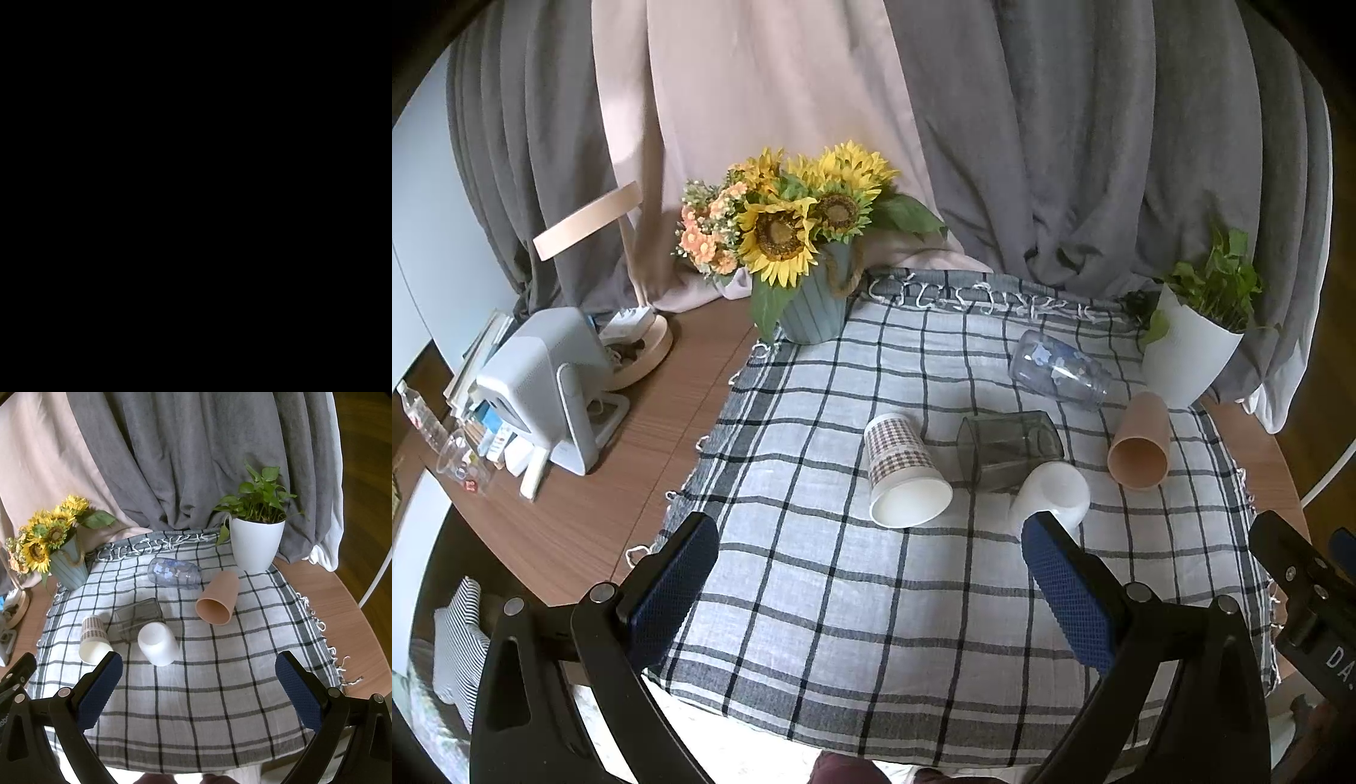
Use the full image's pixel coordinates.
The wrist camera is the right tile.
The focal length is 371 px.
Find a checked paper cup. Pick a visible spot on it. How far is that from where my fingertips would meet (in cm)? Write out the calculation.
Where the fingertips would meet: at (868, 505), depth ~ 13.1 cm
Checked paper cup: at (904, 471), depth ~ 30.0 cm
Forward = object depth - fingertip depth = 30.0 - 13.1 = 16.9 cm
Right of the fingertips ~ 3.0 cm
Down from the fingertips ~ 1.6 cm
Straight-line distance = sqrt(forward**2 + right**2 + down**2) = sqrt(16.9**2 + 3.0**2 + 1.6**2) = 17.2 cm
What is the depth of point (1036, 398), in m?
0.44
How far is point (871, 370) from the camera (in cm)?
48.5
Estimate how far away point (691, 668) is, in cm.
24.1
